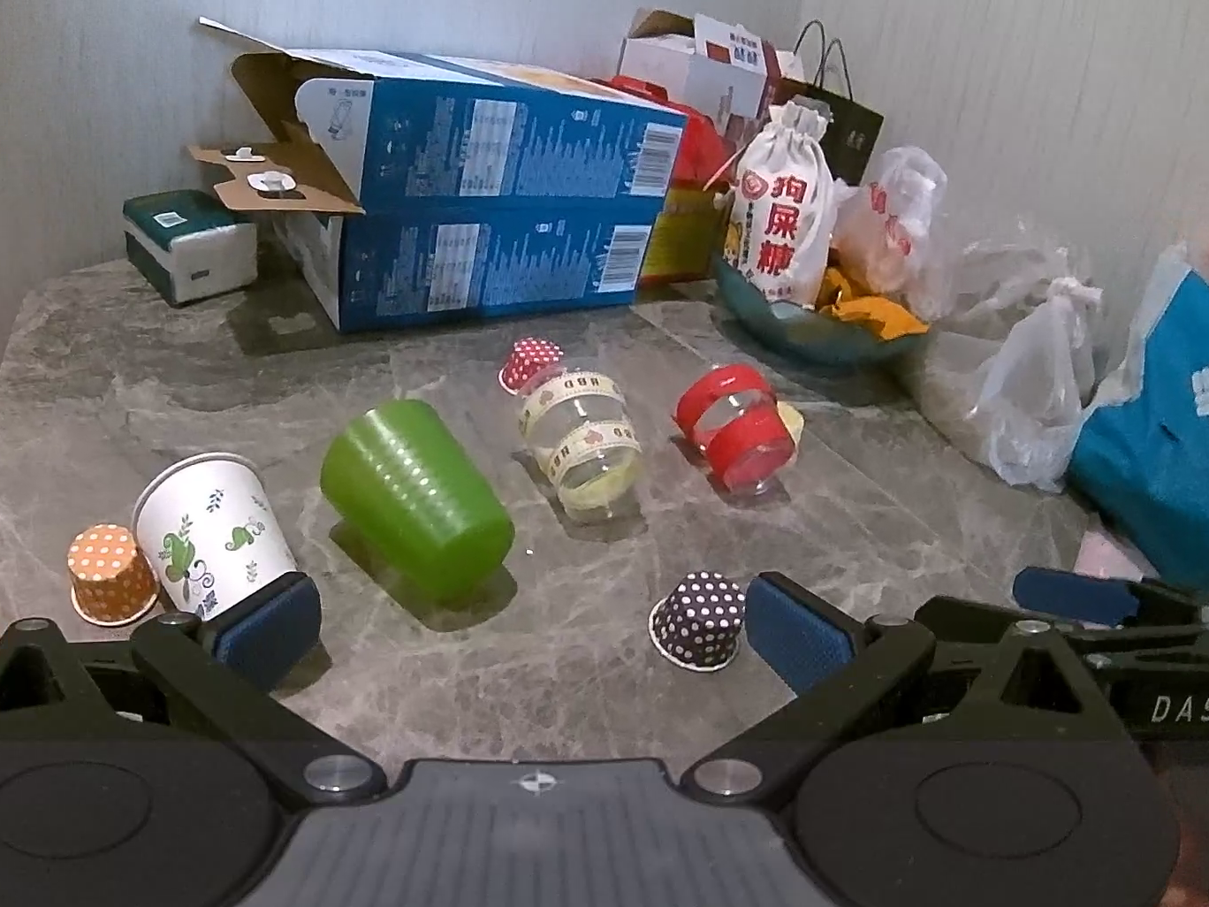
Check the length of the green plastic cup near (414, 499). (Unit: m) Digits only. 0.101
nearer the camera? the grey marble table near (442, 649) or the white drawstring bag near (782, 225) grey marble table
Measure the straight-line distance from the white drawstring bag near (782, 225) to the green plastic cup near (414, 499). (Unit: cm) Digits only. 44.0
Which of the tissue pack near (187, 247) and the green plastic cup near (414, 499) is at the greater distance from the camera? tissue pack
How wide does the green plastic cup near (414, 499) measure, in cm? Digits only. 6.3
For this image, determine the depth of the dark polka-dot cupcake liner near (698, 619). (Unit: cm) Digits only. 29.9
